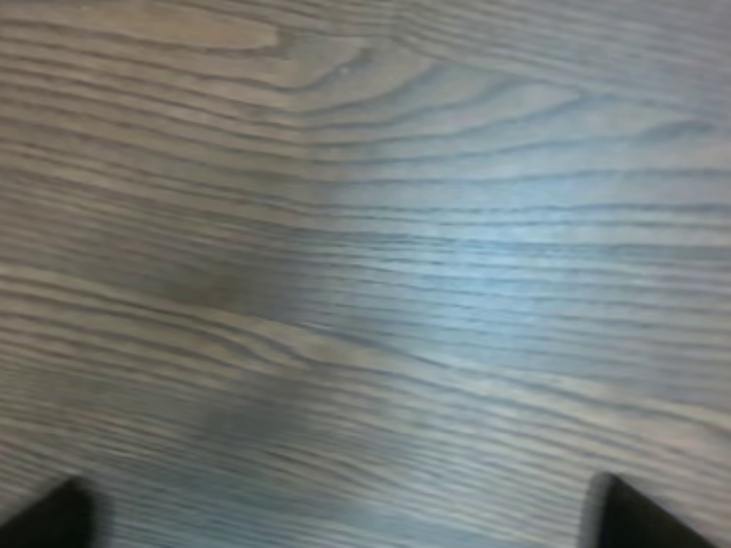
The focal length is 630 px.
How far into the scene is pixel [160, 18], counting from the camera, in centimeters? About 26.3 cm.
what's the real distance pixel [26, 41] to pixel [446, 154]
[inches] The distance is about 7.2 in.
